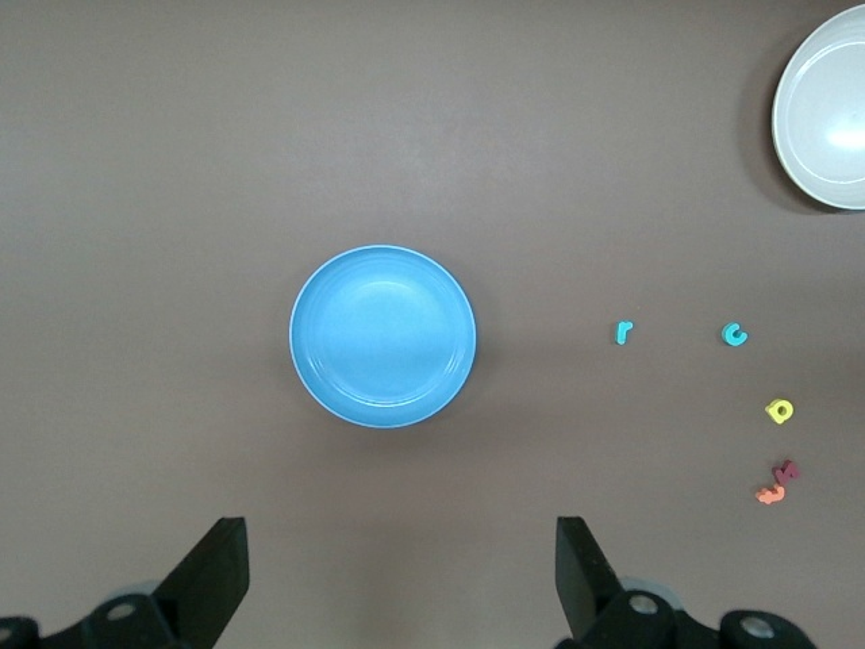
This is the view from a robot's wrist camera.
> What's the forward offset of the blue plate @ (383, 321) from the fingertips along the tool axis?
Approximately 41.0 cm.
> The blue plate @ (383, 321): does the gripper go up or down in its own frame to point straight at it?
Up.
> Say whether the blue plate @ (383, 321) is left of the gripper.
yes
